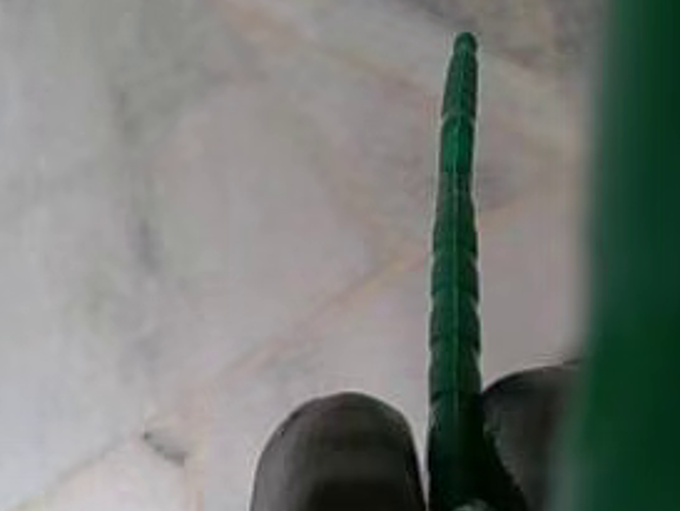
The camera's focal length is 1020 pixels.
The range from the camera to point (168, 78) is 65.6 cm.
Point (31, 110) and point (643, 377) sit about 61.4 cm from each other.
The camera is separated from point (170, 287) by 65.2 cm.
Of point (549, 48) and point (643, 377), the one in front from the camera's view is point (643, 377).
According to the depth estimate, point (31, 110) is 66.4 cm from the camera.
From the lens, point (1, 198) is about 66.4 cm away.
